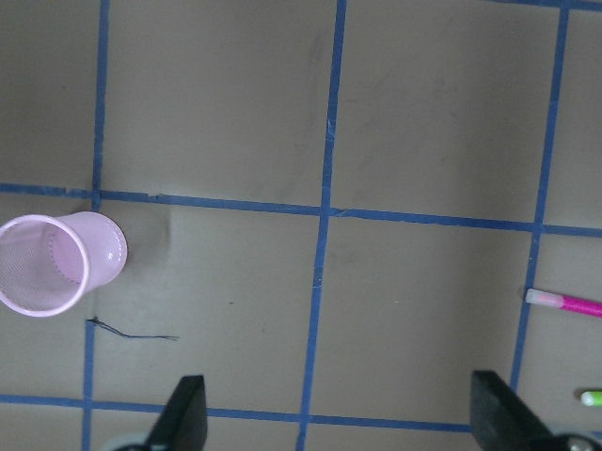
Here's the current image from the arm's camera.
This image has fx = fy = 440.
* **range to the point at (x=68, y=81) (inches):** 18.0
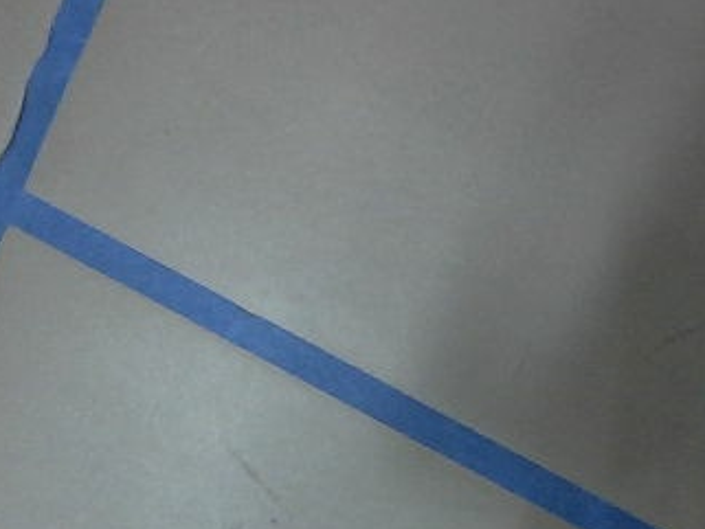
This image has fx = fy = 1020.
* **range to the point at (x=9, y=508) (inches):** 11.2
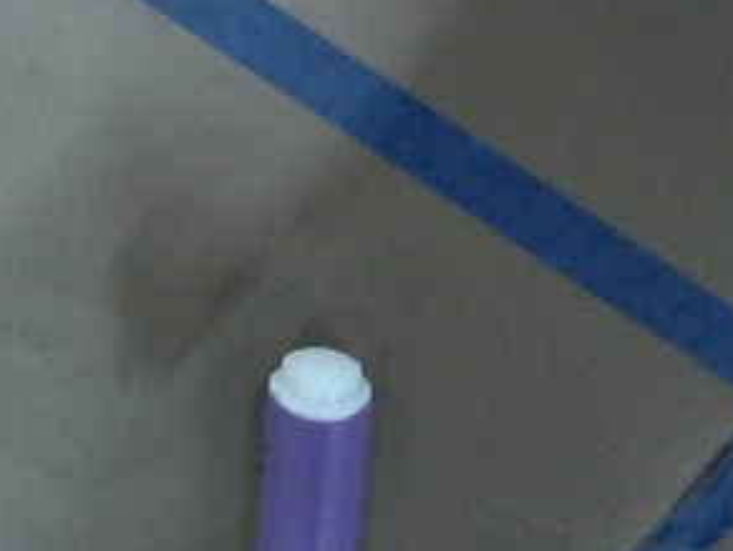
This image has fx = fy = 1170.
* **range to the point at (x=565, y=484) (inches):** 7.7
